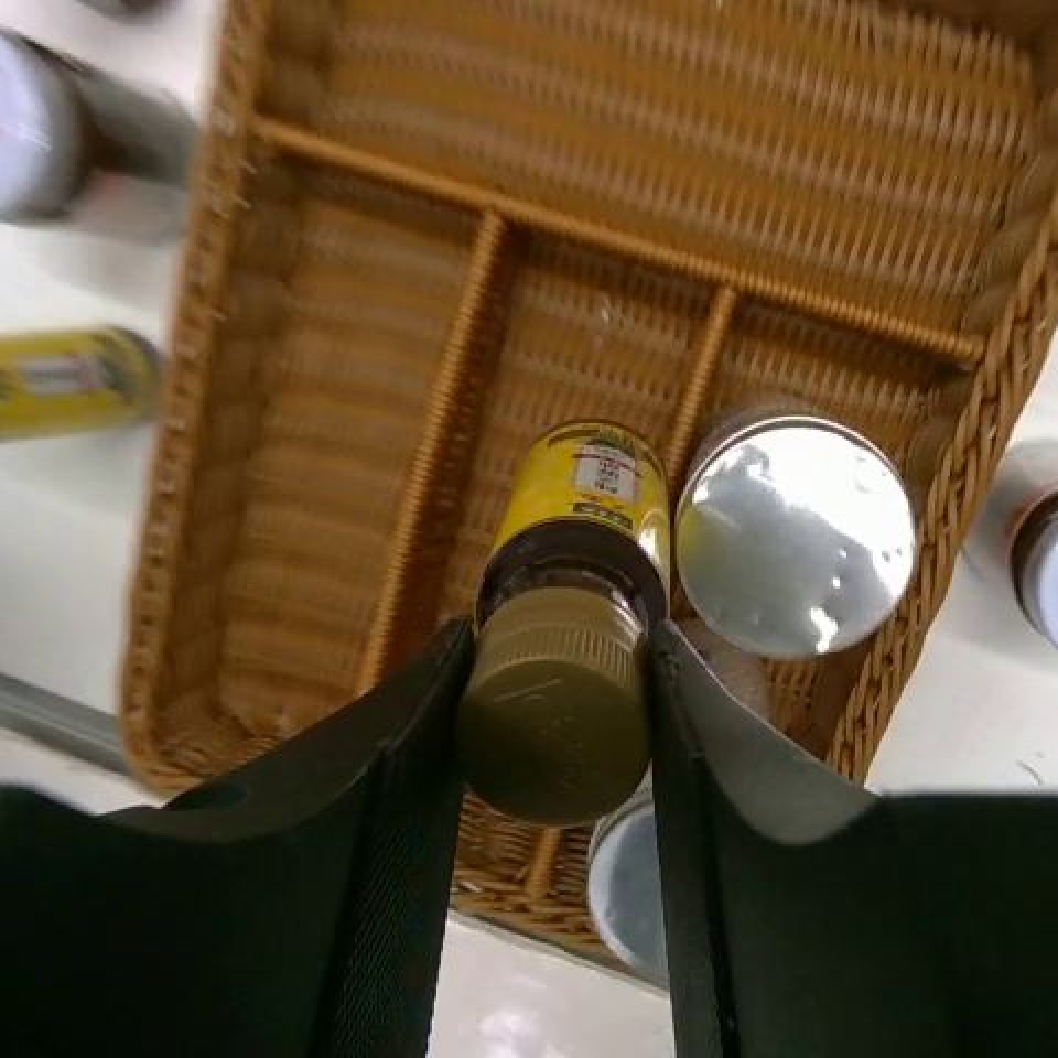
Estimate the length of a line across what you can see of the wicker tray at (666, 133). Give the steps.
Real size ≈ 30.4 cm
Edges: (168, 395), (1026, 395)
Size in pixels = 1026 − 168 = 858 px
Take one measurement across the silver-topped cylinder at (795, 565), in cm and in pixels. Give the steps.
Real size ≈ 6.0 cm
Edges: (795, 411), (795, 657)
Size in pixels = 657 − 411 = 246 px
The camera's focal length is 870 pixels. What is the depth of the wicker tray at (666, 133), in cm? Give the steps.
Distance from the camera = focal length × real size ÷ size in pixels = 870 × 30.4 ÷ 858 = 30.8 cm
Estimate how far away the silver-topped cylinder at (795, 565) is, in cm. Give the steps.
Distance from the camera = focal length × real size ÷ size in pixels = 870 × 6.0 ÷ 246 = 21.2 cm
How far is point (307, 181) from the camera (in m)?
0.338
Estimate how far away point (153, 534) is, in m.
0.337
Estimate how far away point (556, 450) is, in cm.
19.8
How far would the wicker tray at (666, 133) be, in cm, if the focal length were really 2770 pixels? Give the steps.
Distance from the camera = focal length × real size ÷ size in pixels = 2770 × 30.4 ÷ 858 = 98.1 cm
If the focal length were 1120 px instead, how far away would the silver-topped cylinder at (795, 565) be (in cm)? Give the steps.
Distance from the camera = focal length × real size ÷ size in pixels = 1120 × 6.0 ÷ 246 = 27.3 cm
